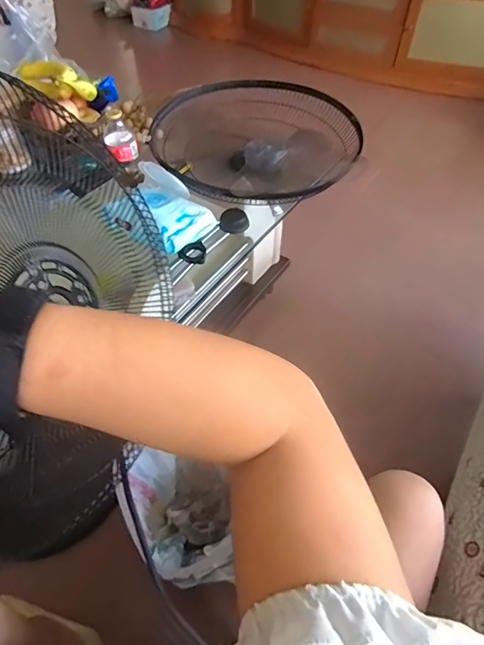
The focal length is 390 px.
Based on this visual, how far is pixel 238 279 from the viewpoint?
3.616 feet

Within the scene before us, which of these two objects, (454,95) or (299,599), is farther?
(454,95)

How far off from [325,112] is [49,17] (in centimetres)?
215.6

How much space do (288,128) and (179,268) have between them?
0.41 metres

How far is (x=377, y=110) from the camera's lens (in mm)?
2149

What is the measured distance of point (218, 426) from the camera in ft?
0.60

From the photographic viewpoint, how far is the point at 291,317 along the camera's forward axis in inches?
67.06

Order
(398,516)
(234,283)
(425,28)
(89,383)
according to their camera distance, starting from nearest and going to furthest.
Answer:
(89,383)
(398,516)
(234,283)
(425,28)

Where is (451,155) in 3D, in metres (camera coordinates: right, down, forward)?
(1.122, -0.893, 2.096)

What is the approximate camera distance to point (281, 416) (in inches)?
7.53

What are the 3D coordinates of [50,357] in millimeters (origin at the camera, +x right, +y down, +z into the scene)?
(-84, 16, 172)

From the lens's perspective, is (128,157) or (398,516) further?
(128,157)

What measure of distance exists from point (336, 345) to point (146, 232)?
3.459ft

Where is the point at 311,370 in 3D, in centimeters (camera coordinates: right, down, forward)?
(27.6, 19.0, 155.7)

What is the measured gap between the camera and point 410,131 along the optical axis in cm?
214.0

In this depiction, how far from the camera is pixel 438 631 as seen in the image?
133 mm

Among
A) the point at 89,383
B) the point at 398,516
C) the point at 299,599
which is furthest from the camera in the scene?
the point at 398,516

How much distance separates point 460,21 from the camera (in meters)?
2.03

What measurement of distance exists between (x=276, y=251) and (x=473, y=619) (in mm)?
950

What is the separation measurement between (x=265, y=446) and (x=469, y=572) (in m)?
0.46

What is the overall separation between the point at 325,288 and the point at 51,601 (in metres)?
1.34

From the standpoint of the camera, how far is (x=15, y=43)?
107.9 cm

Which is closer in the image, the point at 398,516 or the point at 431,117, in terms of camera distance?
the point at 398,516
